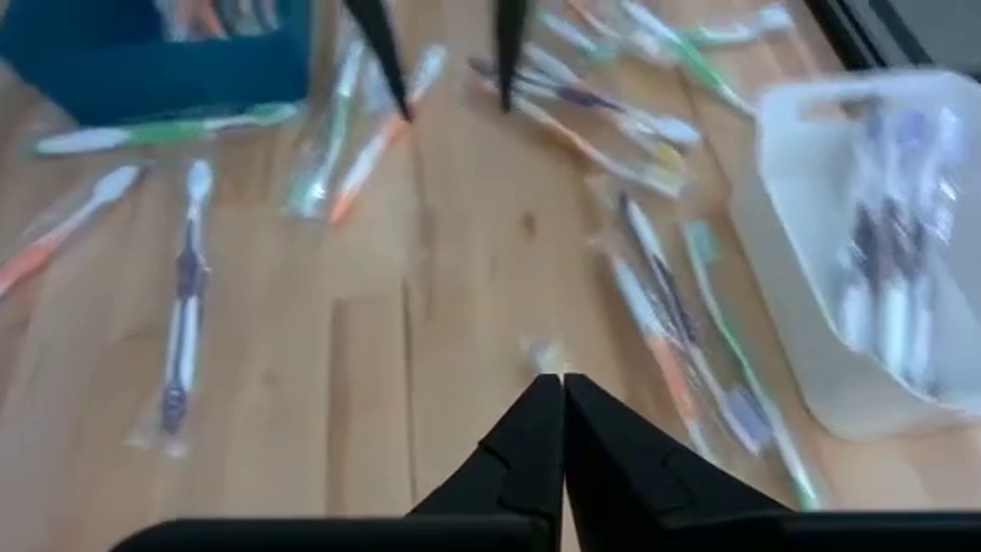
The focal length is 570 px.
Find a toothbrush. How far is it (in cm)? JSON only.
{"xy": [97, 139], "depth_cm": 39.3}
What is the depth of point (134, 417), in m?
0.304
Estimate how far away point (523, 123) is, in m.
0.414
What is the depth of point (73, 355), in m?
0.321
